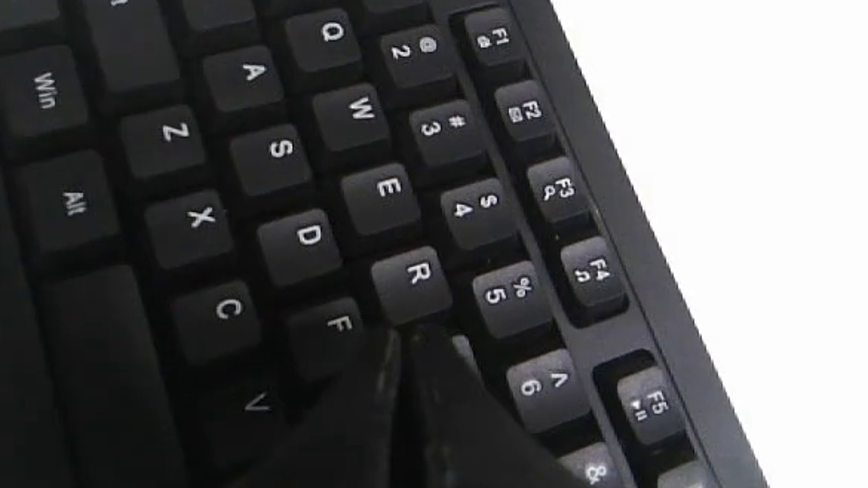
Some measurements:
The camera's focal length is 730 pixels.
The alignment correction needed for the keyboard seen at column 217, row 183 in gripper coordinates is 37 mm left and 27 mm up.
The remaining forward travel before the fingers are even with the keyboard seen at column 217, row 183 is 40 mm.
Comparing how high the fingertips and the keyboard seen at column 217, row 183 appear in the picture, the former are lower.
